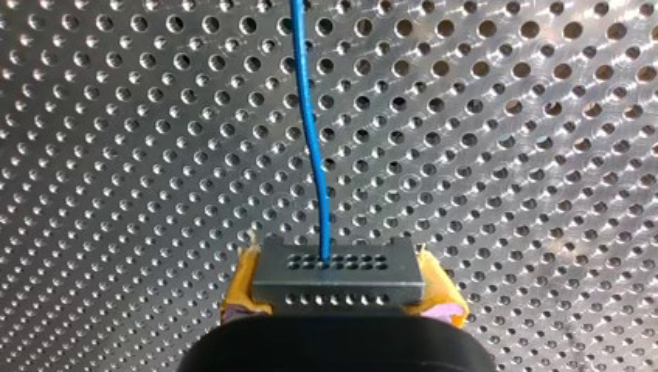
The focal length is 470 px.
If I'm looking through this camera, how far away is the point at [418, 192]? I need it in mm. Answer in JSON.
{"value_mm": 285}
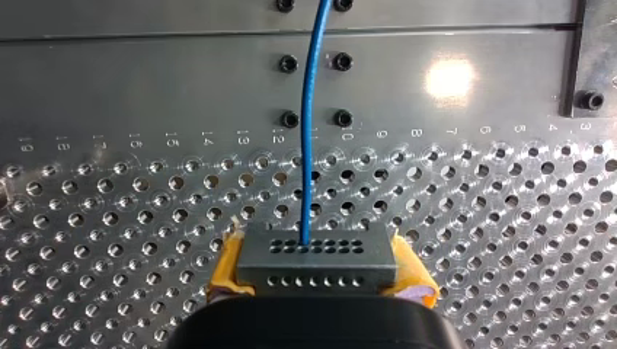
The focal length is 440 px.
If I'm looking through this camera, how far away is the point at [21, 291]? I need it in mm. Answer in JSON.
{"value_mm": 268}
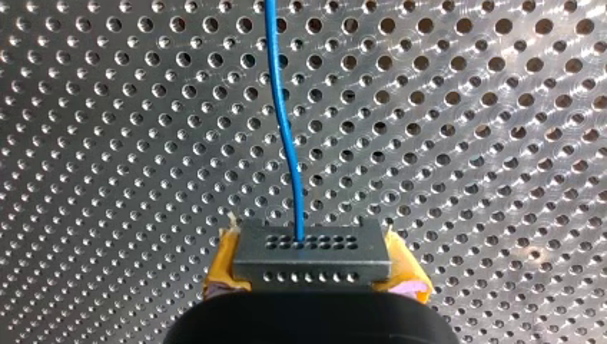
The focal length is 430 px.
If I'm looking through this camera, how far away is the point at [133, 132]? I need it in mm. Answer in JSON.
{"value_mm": 294}
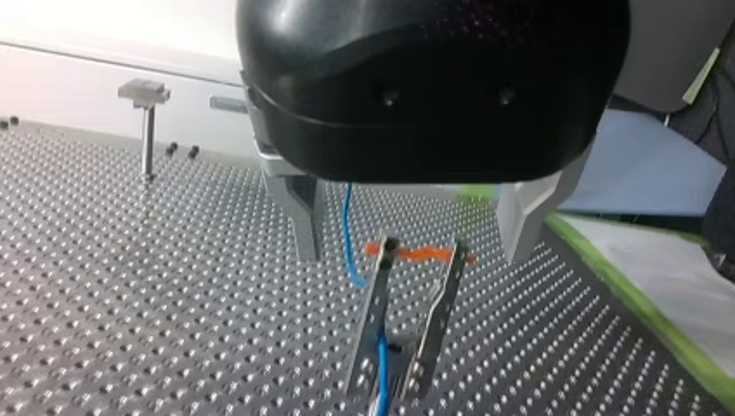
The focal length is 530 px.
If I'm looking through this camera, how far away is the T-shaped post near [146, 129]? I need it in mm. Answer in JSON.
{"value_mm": 620}
